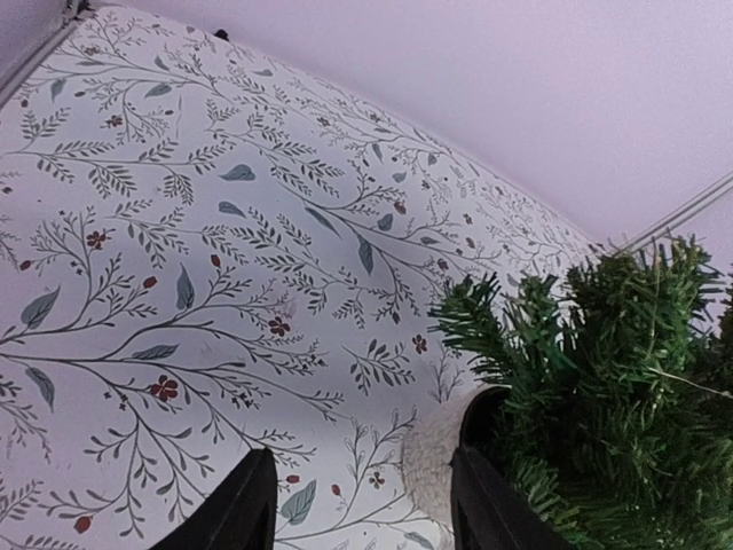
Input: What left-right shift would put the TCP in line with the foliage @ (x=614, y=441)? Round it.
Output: Compared with the fingertips, the foliage @ (x=614, y=441) sits off to the side by 10 centimeters to the right.
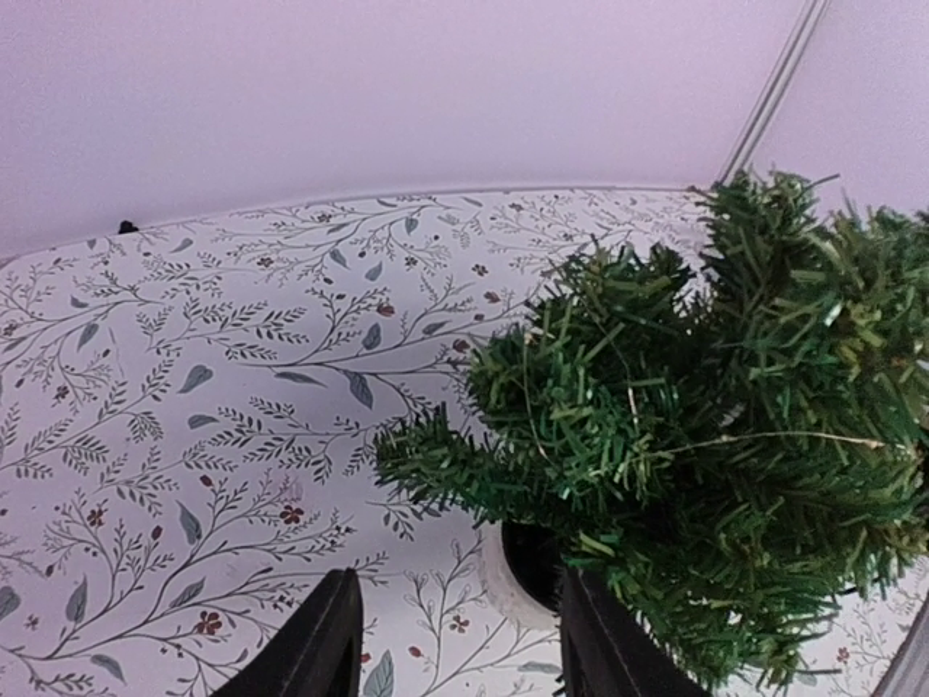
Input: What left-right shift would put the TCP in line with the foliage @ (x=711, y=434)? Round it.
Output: Compared with the fingertips, the foliage @ (x=711, y=434) sits off to the side by 8 centimeters to the right.
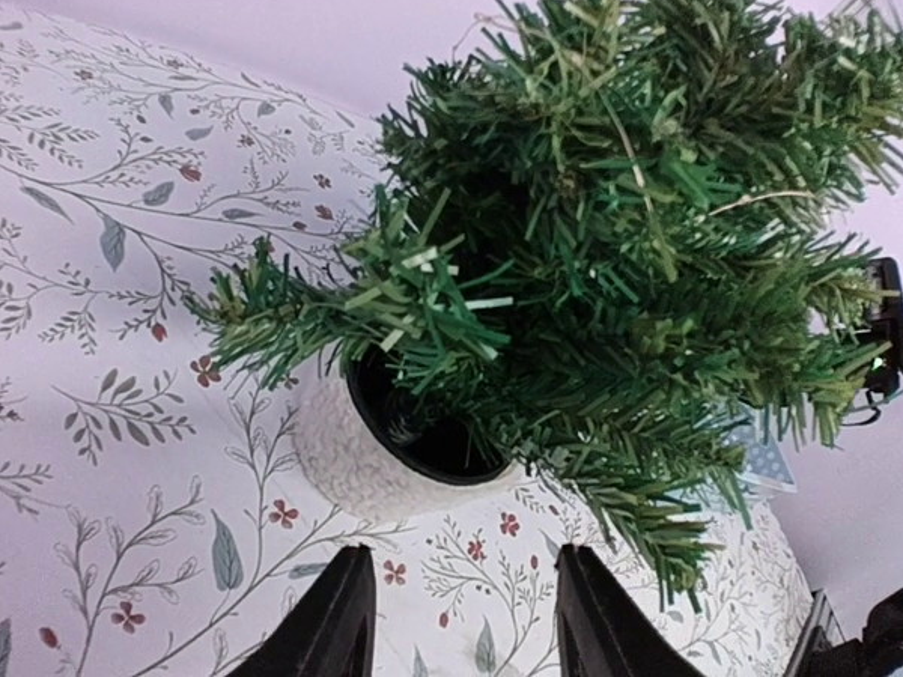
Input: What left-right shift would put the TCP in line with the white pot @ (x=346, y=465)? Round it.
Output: Compared with the fingertips, the white pot @ (x=346, y=465) sits off to the side by 5 centimeters to the left.
